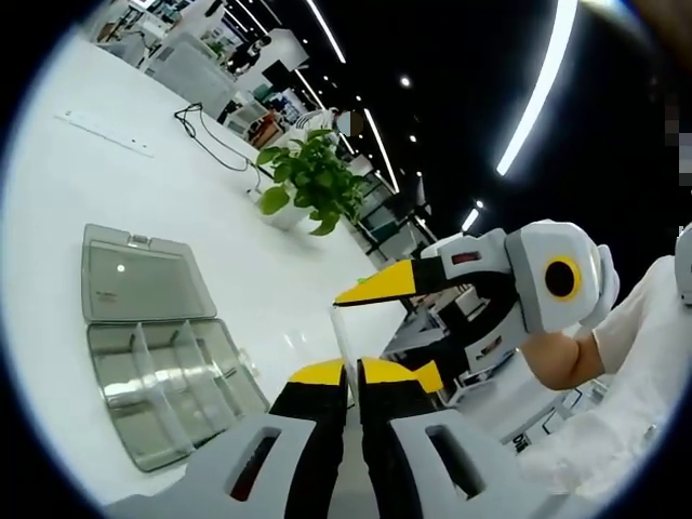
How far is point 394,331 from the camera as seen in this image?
100.5 centimetres

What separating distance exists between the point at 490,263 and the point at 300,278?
49.6 cm

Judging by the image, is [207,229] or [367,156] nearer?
[207,229]

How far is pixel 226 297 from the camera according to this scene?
30.5 centimetres

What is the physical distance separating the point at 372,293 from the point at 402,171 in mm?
5727

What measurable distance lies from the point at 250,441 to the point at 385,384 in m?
0.054

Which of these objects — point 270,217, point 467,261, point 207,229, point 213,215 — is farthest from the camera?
point 270,217

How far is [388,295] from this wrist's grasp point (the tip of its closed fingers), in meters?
0.043

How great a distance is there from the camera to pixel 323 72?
419.4 centimetres

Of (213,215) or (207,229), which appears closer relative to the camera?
(207,229)

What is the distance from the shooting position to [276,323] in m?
0.370

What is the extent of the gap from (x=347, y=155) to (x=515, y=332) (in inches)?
225.84

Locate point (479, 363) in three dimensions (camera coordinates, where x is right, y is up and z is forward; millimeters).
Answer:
(84, -69, 121)

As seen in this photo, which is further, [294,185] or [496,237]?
[294,185]

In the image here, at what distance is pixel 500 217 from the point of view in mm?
3515

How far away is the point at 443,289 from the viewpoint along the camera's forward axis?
0.437 feet

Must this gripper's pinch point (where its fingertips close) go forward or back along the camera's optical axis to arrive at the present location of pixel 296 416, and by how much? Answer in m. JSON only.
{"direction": "back", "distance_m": 0.057}

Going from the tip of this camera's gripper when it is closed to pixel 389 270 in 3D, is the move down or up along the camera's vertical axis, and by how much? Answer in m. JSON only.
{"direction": "up", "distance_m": 0.051}

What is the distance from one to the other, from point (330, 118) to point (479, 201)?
3.562 m

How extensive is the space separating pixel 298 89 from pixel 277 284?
5.716 metres

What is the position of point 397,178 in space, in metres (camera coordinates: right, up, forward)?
(1.168, 2.007, 5.440)

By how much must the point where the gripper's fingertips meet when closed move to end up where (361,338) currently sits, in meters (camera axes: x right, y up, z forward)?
(0.028, -0.177, 0.523)

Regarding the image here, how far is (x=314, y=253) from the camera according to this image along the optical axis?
2.633 ft

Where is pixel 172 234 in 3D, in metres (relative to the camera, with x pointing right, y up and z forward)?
(-0.274, 0.037, 0.270)

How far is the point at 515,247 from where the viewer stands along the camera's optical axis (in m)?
0.128

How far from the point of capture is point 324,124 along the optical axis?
1340 millimetres

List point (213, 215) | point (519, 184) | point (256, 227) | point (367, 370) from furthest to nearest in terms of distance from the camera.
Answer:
point (519, 184)
point (256, 227)
point (213, 215)
point (367, 370)
